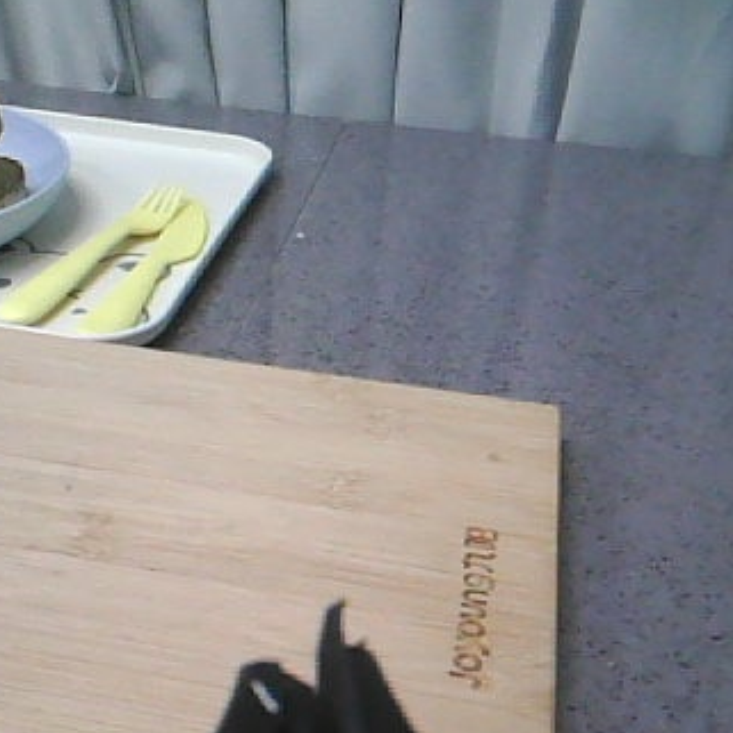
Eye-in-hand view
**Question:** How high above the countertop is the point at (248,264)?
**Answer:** It's 0.0 cm up.

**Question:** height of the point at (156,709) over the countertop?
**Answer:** Its height is 1.6 cm.

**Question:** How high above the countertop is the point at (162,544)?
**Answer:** Its height is 1.6 cm.

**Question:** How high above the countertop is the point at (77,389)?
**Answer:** Its height is 1.6 cm.

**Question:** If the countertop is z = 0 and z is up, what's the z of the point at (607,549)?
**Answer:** Its height is 0.0 cm.

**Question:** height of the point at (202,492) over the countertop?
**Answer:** It's 1.7 cm up.

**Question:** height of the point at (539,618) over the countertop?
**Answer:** It's 1.7 cm up.

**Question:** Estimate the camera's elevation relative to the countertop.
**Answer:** The camera is at 23.6 cm.

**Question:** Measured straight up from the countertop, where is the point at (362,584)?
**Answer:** Its height is 1.7 cm.

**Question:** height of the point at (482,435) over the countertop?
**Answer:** It's 1.7 cm up.

